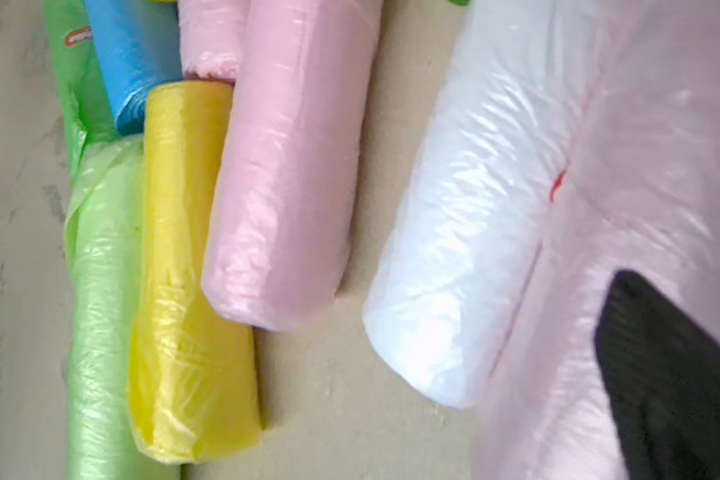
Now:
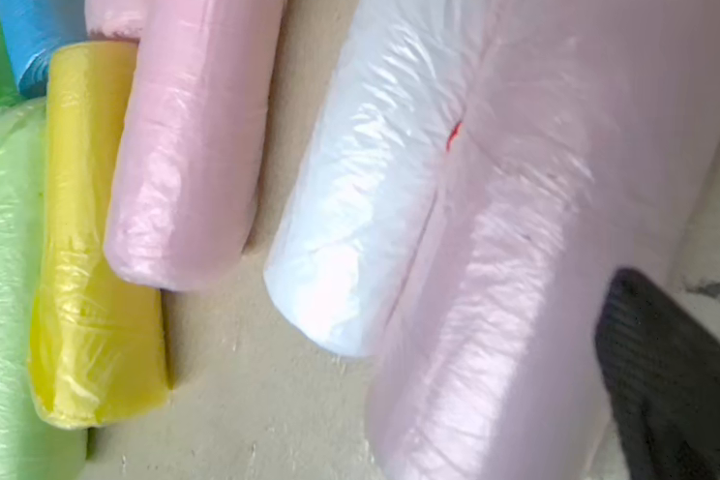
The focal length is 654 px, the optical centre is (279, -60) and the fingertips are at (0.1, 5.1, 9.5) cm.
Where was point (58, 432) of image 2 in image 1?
[156, 465]
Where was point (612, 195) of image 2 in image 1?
out of view
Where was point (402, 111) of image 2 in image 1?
[503, 160]
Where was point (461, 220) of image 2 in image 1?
[569, 272]
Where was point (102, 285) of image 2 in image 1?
[198, 321]
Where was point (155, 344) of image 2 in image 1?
[248, 383]
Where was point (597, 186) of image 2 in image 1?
[715, 243]
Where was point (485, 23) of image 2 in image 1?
[588, 74]
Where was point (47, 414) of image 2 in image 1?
[147, 447]
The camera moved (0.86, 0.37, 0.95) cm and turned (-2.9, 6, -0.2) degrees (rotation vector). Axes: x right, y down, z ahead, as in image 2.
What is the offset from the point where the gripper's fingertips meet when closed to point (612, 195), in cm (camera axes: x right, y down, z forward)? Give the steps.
In image 1: out of view, so can't triangulate
Depth by eye ≈ 13.3 cm
Right of the camera ≈ 6.8 cm
Down from the camera ≈ 4.9 cm
From the fingertips = (right, down, depth) − fingertips = (6.8, 4.9, 13.3) − (0.1, 5.1, 9.5) = (6.7, -0.2, 3.8) cm
Between the fingers? no
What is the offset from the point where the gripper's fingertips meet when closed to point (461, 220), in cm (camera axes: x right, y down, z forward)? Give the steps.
In image 1: (569, 272)
Lens distortion: small
Without the rotation = (569, 272) rotated by (2.9, -6, 0.2) degrees = (484, 220)
Parallax in x = 484 − 461 = 23 px
Pixels from centre = 484 − 279 = 205 px
Depth = (focal length × move right − pixels from centre × move ahead) / parallax = (654 × 0.86 − 205 × 0.95) / 23 = (562.44 − 194.75) / 23 = 367.69 / 23 = 16.0 cm
Right of the camera ≈ 4.5 cm
Down from the camera ≈ 6.4 cm
From the fingertips = (right, down, depth) − fingertips = (4.5, 6.4, 16.0) − (0.1, 5.1, 9.5) = (4.4, 1.3, 6.5) cm
Between the fingers? no
